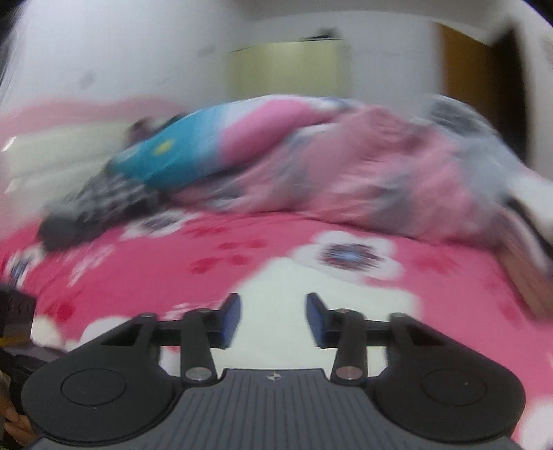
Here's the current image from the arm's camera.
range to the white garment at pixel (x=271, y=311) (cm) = 31
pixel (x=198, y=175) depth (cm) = 83
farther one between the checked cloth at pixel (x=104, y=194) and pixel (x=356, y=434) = checked cloth at pixel (x=104, y=194)
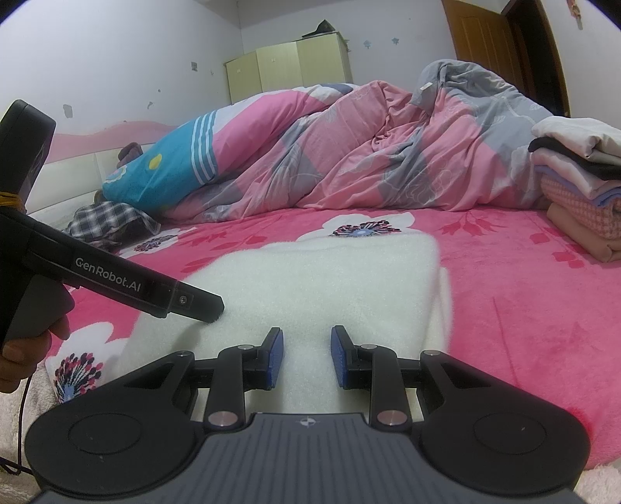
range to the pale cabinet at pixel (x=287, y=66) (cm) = 196
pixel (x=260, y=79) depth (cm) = 206
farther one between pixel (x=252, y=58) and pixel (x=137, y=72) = pixel (x=252, y=58)
